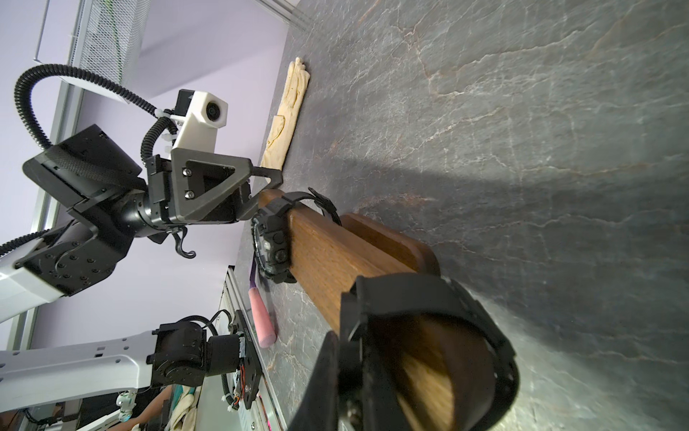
### In terms of depth, which comes first from the camera: pixel (85, 283) or pixel (361, 348)?
pixel (361, 348)

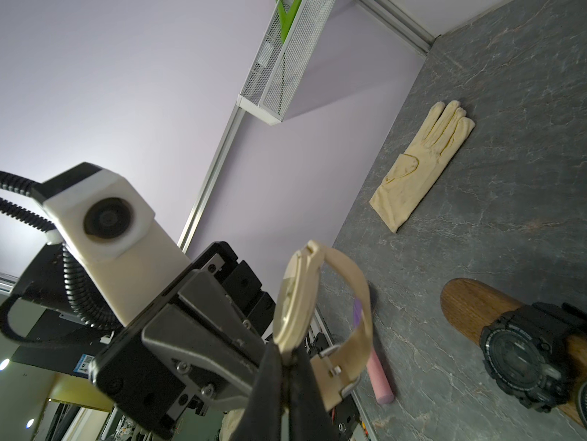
### In terms of depth, which comes first from the camera: pixel (401, 421) or pixel (402, 314)?
pixel (401, 421)

